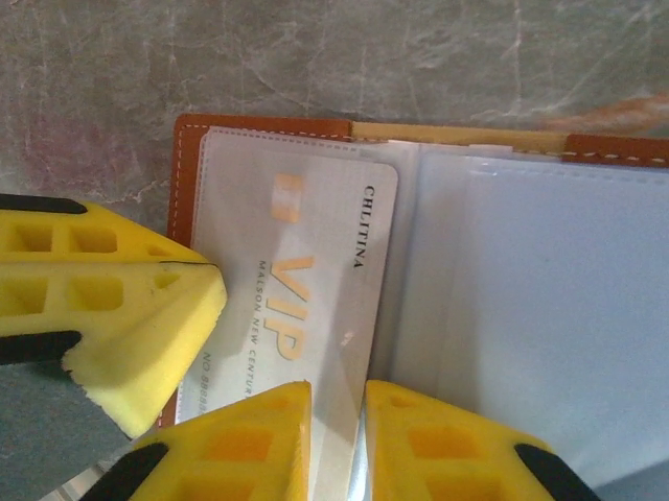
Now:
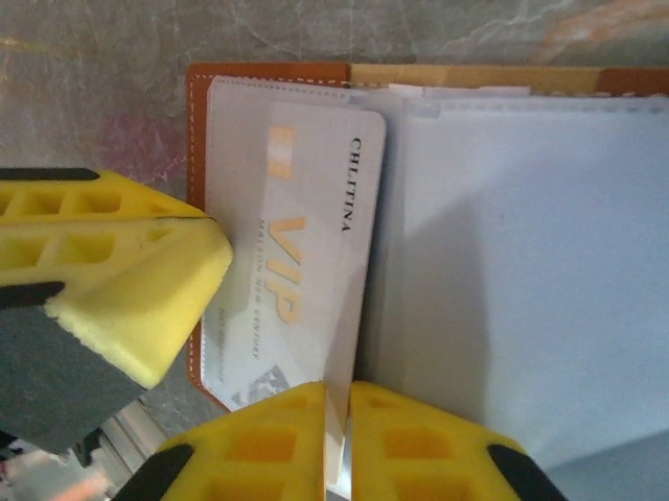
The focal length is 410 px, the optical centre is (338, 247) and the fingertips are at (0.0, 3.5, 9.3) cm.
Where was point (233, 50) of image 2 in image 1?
[236, 90]
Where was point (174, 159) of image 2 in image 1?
[152, 182]
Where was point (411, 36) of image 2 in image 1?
[417, 109]
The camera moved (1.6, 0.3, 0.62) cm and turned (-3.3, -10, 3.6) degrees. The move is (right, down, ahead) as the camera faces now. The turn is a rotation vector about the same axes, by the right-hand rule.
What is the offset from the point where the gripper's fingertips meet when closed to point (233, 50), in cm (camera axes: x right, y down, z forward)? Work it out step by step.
Same point in image 1: (236, 90)
Lens distortion: small
Corrected for the turn = (236, 90) rotated by (3.3, 10, -3.6) degrees = (298, 72)
Disparity in x = 298 - 233 = 65 px
Pixels from centre = 298 - 338 = -40 px
Depth = (focal length × move right - pixels from centre × move ahead) / disparity = (410 × 1.6 - (-40) × 0.62) / 65 = (656 - (-24.8)) / 65 = 680.8 / 65 = 10.5 cm
Right of the camera = (x - centre x) × depth / focal length = (233 - 338) × 10.5 / 410 = -2.7 cm
Down from the camera = (y - centre y) × depth / focal length = (50 - 247) × 10.5 / 410 = -5.0 cm
From the fingertips = (right, down, depth) - fingertips = (-2.7, -5.0, 10.5) - (0.0, 3.5, 9.3) = (-2.7, -8.5, 1.2) cm
Would closing now pinch that exact spot? no
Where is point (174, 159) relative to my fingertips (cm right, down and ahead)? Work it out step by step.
Same point in image 1: (152, 182)
Lens distortion: small
Corrected for the turn = (152, 182) rotated by (3.3, 10, -3.6) degrees = (227, 171)
Disparity in x = 227 - 174 = 53 px
Pixels from centre = 227 - 338 = -111 px
Depth = (focal length × move right - pixels from centre × move ahead) / disparity = (410 × 1.6 - (-111) × 0.62) / 53 = (656 - (-68.82)) / 53 = 724.82 / 53 = 13.7 cm
Right of the camera = (x - centre x) × depth / focal length = (174 - 338) × 13.7 / 410 = -5.5 cm
Down from the camera = (y - centre y) × depth / focal length = (159 - 247) × 13.7 / 410 = -2.9 cm
From the fingertips = (right, down, depth) - fingertips = (-5.5, -2.9, 13.7) - (0.0, 3.5, 9.3) = (-5.5, -6.4, 4.4) cm
Would closing now pinch that exact spot? no
